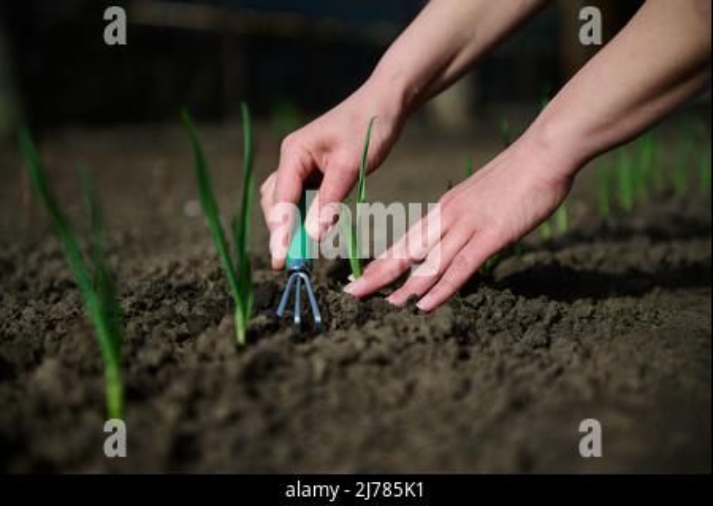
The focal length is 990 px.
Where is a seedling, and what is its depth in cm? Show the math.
Position in the image: (86, 273)
Edge pixels: (26, 130), (121, 416)
Size in the image = √((121 − 26)² + (416 − 130)²) = 301 px
True size ≈ 18.5 cm
Distance from the camera = focal length × true size ÷ size in the image = 990 × 18.5 ÷ 301 = 60.8 cm
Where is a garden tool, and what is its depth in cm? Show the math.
Position in the image: (300, 273)
Edge pixels: (300, 330), (303, 195)
Size in the image = √((303 − 300)² + (330 − 195)²) = 135 px
True size ≈ 9.7 cm
Distance from the camera = focal length × true size ÷ size in the image = 990 × 9.7 ÷ 135 = 71.1 cm
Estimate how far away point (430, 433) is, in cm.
57.8
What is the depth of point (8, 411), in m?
0.596
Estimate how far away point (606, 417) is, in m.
0.575
